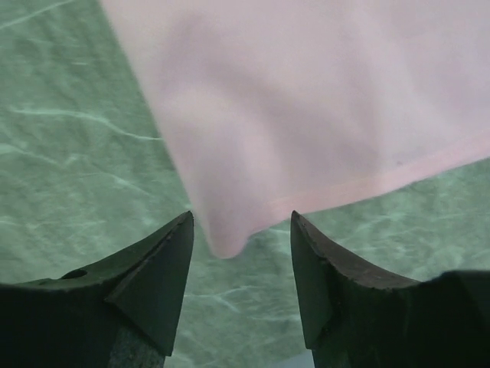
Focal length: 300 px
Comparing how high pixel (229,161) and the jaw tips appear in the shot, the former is higher.
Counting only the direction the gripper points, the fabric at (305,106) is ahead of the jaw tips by 6.6 cm.
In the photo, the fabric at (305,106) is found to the right of the gripper.
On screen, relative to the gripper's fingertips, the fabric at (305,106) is higher.
